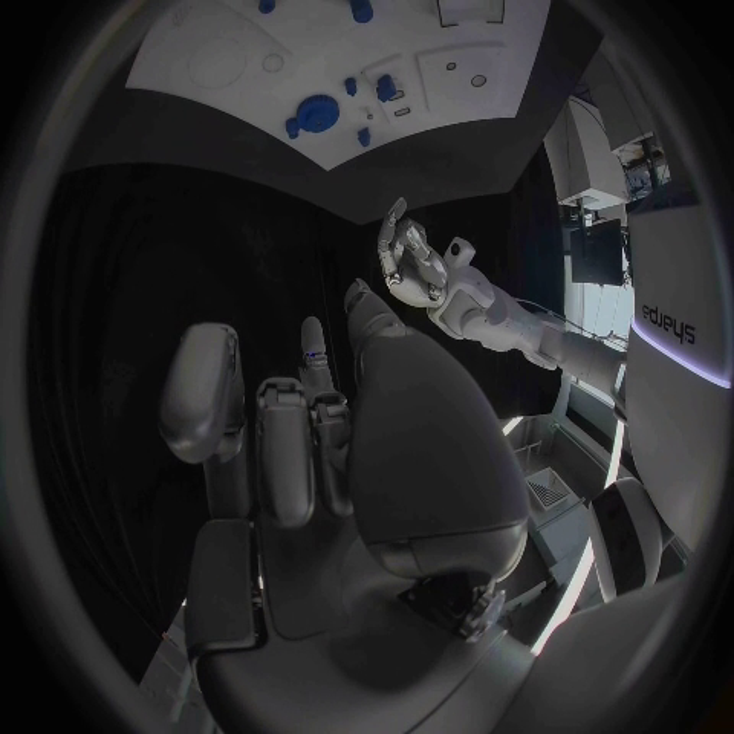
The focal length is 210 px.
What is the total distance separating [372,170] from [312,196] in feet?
0.565

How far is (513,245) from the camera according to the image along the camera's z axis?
1013 mm

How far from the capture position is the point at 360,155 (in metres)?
0.334

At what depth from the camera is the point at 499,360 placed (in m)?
1.134

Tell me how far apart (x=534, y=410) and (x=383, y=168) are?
5.338ft

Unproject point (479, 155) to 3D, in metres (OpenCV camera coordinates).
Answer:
(0.269, -0.390, 0.330)

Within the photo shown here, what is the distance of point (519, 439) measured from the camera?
2.473m

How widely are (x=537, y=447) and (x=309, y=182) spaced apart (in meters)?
3.703

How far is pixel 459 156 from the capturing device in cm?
34.8

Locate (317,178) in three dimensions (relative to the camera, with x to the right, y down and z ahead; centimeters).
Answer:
(-10.4, -34.8, 39.1)

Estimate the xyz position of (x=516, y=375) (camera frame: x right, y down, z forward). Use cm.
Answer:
(103.7, 5.0, 115.8)

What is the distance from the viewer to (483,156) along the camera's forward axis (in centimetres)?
33.3

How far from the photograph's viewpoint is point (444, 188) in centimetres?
51.7

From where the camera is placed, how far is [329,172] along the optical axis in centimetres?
37.7

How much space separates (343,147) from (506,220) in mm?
1214

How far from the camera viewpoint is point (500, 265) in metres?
1.030

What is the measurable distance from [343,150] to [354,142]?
1.04 inches
